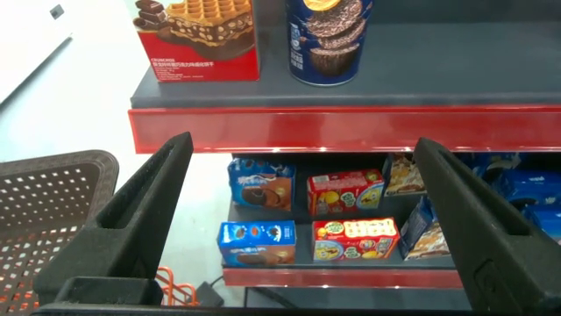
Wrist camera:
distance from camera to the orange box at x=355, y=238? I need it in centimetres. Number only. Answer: 46.1
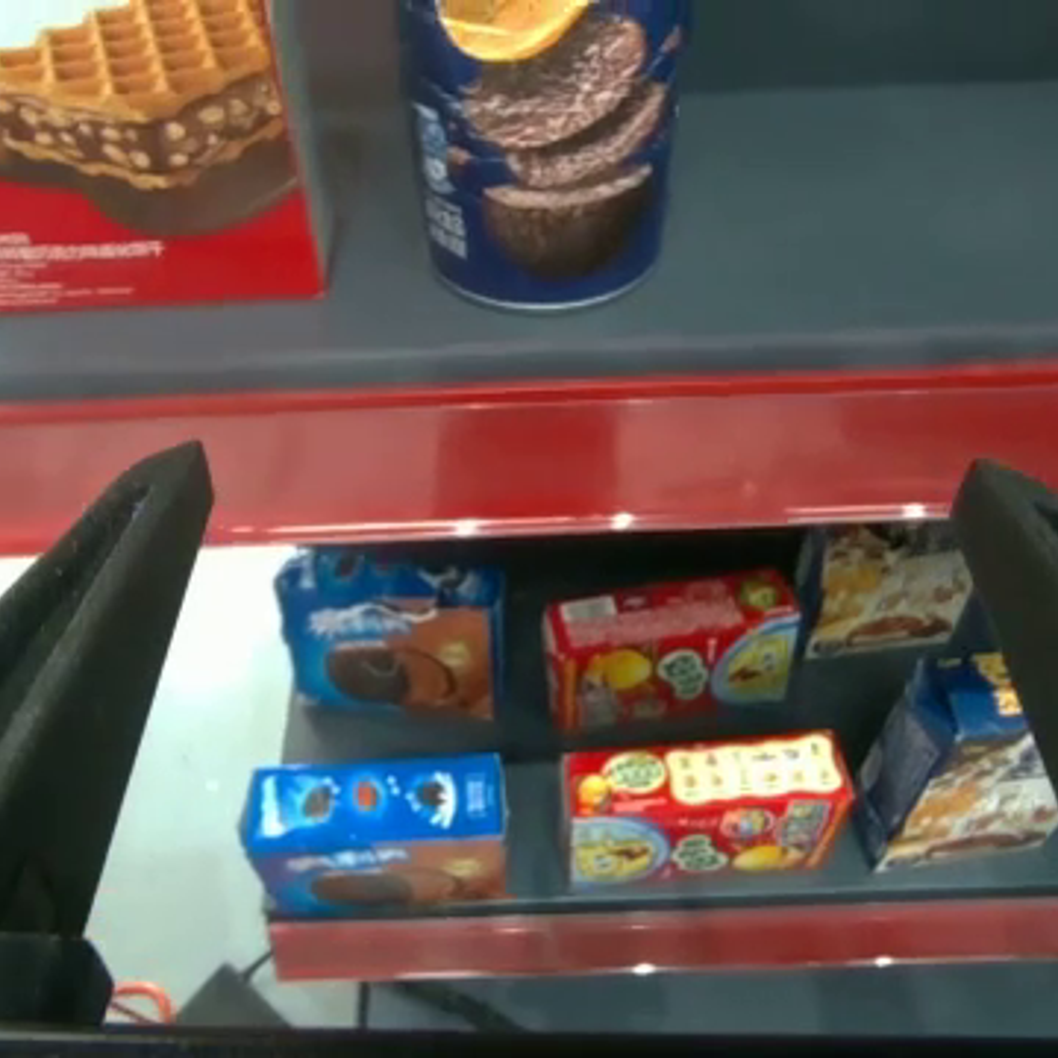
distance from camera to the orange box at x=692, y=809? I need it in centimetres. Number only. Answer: 45.9
